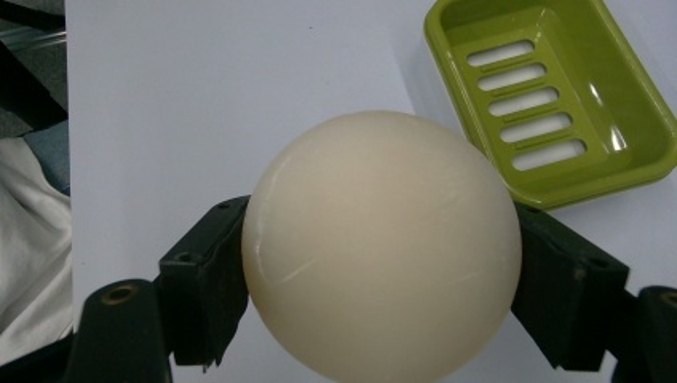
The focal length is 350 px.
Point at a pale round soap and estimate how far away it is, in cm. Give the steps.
Position in the image: (382, 251)
Endpoints: (243, 247), (519, 247)
Apparent span = 519 - 243 = 276 px
Physical span ≈ 6.4 cm
Depth = focal length * physical span / apparent span = 350 * 6.4 / 276 = 8.1 cm
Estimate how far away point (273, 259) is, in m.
0.077
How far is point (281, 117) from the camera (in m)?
0.218
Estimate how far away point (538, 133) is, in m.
0.193
